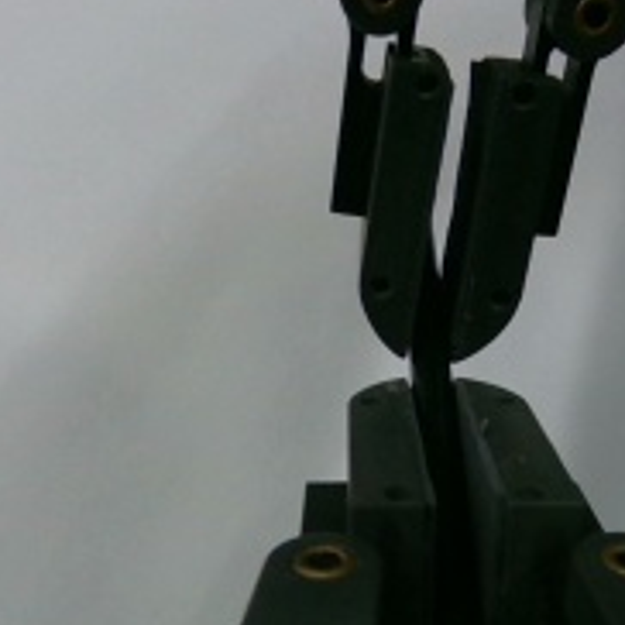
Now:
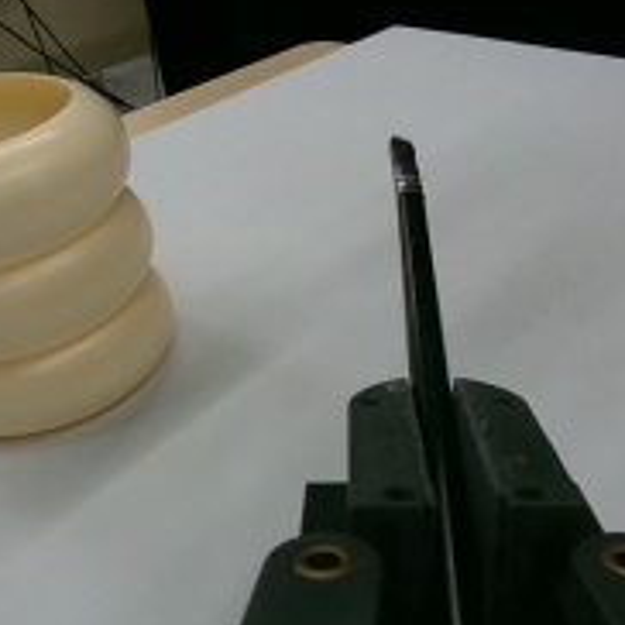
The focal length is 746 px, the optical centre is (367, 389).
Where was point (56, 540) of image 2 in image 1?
out of view
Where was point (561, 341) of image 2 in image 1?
[269, 219]
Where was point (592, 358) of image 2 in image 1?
[303, 231]
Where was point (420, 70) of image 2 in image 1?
out of view
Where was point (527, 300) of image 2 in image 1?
[229, 180]
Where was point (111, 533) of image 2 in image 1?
out of view
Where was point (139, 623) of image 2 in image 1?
out of view
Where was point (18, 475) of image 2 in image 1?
out of view
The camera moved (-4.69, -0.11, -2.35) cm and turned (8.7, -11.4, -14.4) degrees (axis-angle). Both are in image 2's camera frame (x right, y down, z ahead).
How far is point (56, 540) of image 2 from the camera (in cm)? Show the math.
In image 1: out of view, so can't triangulate
Depth: about 22.7 cm
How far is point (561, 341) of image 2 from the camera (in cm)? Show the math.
In image 1: (269, 219)
Lens distortion: small
With the camera's turn undone = (269, 219) rotated by (-8.7, 11.4, 14.4) degrees = (448, 334)
Disparity in x = 448 - 561 = -113 px
Pixels from centre = 448 - 367 = 81 px
Depth = (focal length * move right - pixels from centre * move ahead) / disparity = (746 * (-4.69) - 81 * (-2.35)) / (-113) = (-3498.74 - (-190.35)) / (-113) = -3308.39 / (-113) = 29.3 cm
